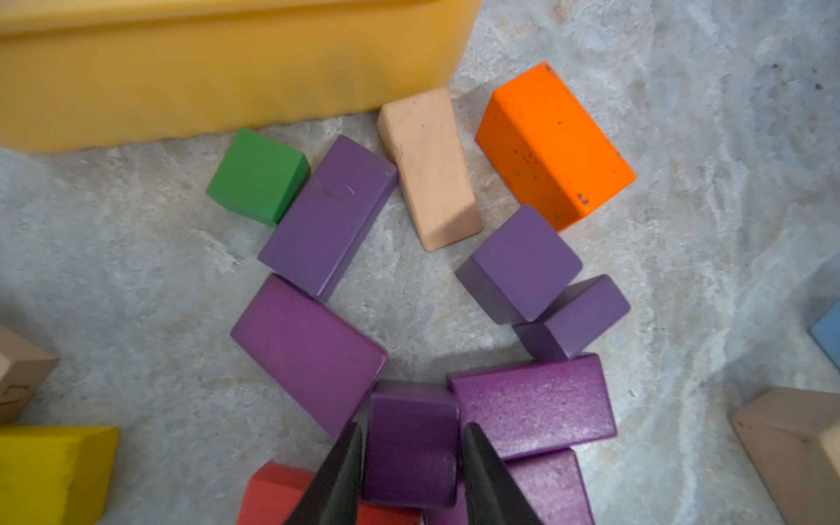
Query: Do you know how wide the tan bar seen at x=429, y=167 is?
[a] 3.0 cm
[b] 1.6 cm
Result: [a] 3.0 cm
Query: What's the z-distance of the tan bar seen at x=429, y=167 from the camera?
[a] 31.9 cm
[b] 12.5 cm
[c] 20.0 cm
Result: [b] 12.5 cm
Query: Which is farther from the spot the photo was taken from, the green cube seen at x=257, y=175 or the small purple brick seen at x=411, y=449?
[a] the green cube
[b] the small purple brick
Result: [a] the green cube
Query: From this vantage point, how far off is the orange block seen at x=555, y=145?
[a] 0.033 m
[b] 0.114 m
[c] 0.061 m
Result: [b] 0.114 m
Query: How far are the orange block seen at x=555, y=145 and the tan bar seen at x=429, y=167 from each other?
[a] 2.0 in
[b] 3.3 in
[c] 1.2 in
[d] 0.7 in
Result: [a] 2.0 in
